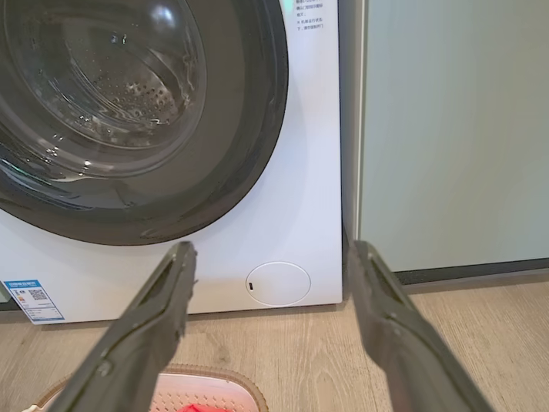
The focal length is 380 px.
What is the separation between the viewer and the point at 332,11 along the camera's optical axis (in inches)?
16.56

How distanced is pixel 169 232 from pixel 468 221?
0.47 metres

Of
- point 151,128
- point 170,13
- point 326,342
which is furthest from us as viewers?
point 326,342

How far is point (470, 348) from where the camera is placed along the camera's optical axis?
627 millimetres

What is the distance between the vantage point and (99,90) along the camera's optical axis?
0.48m

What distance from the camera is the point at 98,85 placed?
0.48 meters

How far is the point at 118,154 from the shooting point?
52.7 centimetres

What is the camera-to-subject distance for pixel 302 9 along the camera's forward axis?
1.359ft

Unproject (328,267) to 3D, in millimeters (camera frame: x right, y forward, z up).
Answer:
(89, 643, -103)

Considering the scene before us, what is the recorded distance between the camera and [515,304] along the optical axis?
0.69 m

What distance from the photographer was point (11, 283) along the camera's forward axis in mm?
661

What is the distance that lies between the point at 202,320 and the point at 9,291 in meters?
0.35

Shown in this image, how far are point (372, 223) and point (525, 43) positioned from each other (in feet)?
1.03

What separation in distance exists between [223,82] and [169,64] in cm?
7.9

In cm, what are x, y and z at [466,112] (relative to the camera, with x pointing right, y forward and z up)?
(25.7, 50.7, 12.5)

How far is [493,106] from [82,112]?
21.80 inches

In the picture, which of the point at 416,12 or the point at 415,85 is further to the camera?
the point at 415,85

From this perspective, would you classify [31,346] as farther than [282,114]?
Yes

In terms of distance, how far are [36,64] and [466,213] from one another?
65.0cm

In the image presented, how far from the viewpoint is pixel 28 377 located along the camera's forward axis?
0.67 m

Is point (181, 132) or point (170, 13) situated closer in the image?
point (170, 13)

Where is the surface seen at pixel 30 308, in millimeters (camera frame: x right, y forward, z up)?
(-456, 699, -191)

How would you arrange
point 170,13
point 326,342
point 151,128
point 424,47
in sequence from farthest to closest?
point 326,342 → point 151,128 → point 424,47 → point 170,13
